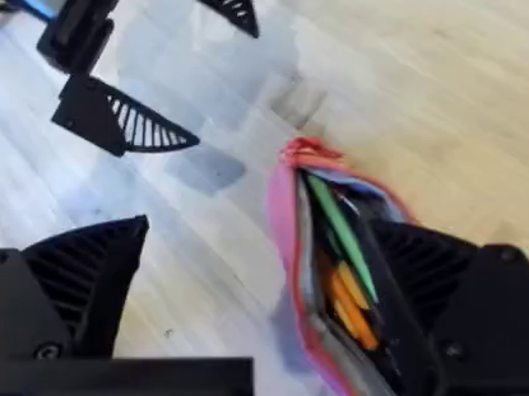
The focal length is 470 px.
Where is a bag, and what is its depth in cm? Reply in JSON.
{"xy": [320, 192], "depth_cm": 34.3}
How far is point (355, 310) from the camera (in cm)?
34.8
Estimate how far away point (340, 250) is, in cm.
35.6
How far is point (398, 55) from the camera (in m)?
0.417
